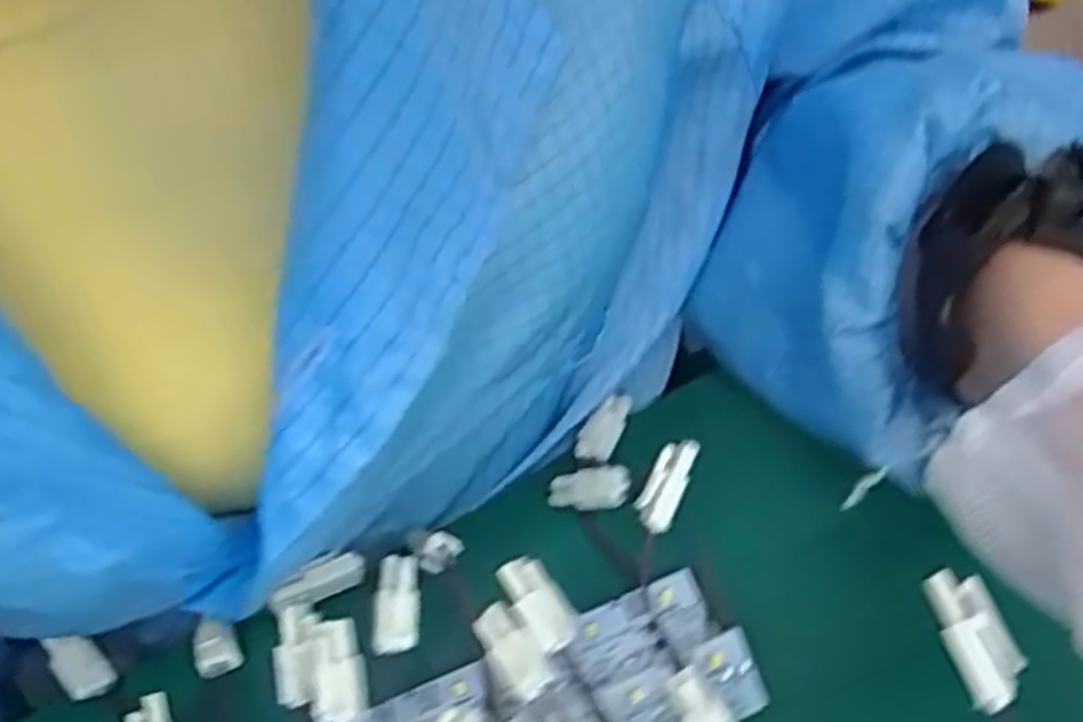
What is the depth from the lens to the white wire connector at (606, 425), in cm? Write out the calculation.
Edge pixels: (619, 395), (587, 463)
True span across the view ≈ 2.5 cm
Span in the image = √((619 − 587)² + (463 − 395)²) = 75 px
Focal length ≈ 1000 px
Depth = focal length × true span ÷ span in the image = 1000 × 2.5 ÷ 75 = 33.3 cm
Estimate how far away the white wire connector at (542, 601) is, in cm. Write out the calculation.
Edge pixels: (507, 563), (569, 645)
True span across the view ≈ 2.7 cm
Span in the image = √((569 − 507)² + (645 − 563)²) = 103 px
Depth = focal length × true span ÷ span in the image = 1000 × 2.7 ÷ 103 = 26.2 cm
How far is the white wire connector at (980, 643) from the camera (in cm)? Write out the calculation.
Edge pixels: (943, 568), (1011, 707)
True span across the view ≈ 3.0 cm
Span in the image = √((1011 − 943)² + (707 − 568)²) = 155 px
Depth = focal length × true span ÷ span in the image = 1000 × 3.0 ÷ 155 = 19.4 cm
